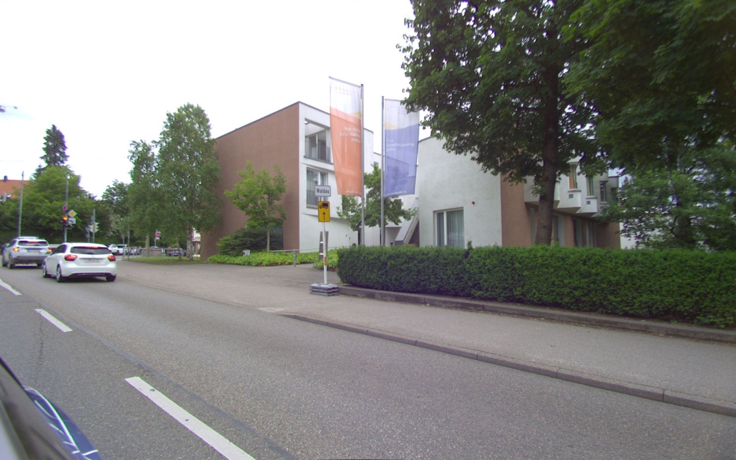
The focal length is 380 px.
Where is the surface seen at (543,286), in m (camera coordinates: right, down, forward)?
(3.71, 1.15, 7.83)

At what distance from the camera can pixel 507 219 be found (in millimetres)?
18234

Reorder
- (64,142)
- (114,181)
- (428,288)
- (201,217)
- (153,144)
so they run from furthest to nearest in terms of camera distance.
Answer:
(64,142), (114,181), (201,217), (153,144), (428,288)

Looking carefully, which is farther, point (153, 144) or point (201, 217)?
point (201, 217)

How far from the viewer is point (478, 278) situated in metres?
8.70

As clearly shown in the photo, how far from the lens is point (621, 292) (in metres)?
6.98

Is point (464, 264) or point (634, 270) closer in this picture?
point (634, 270)

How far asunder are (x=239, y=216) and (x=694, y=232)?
2977cm

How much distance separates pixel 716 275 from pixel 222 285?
43.4 ft

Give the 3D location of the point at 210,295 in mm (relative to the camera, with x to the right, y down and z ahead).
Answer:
(-4387, 1883, 11030)

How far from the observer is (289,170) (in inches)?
979

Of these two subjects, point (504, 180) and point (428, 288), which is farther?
point (504, 180)

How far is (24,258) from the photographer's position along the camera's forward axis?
65.9ft

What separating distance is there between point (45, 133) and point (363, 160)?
7873 cm

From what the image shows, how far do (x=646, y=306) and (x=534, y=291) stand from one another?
186 cm

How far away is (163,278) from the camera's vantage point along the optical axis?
16196mm

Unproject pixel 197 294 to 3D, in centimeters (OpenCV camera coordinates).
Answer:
(-483, 188, 1124)

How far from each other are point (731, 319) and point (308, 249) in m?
20.9

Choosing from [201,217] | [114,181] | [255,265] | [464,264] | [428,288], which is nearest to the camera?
[464,264]

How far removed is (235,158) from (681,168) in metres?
30.0

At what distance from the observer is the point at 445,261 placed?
9.23 meters

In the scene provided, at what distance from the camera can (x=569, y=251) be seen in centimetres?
754

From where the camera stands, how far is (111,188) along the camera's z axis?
61.4 metres
